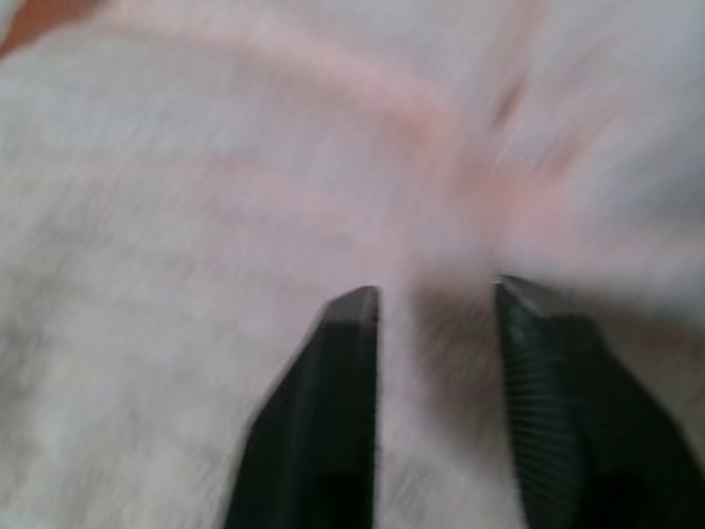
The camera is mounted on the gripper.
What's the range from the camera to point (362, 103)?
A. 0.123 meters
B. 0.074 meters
A

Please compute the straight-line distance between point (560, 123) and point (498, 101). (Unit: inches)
0.5 inches

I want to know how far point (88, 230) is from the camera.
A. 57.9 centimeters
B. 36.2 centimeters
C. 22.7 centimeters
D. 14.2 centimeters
D

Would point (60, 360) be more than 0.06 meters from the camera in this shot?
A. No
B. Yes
B

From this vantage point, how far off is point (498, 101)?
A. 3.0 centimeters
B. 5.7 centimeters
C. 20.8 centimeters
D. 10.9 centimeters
D

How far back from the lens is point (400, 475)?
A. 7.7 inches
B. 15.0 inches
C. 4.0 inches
C

